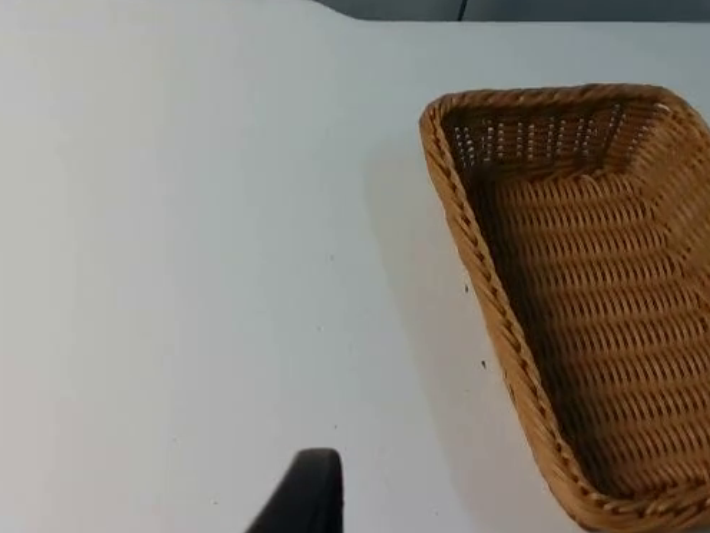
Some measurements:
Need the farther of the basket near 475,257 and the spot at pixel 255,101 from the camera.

the spot at pixel 255,101

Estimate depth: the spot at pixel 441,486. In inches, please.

about 18.2 in

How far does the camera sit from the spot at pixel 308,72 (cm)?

about 66.0 cm

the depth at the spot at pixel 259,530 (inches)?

about 3.6 in

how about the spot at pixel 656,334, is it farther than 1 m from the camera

no

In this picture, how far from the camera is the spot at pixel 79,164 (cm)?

about 57.2 cm

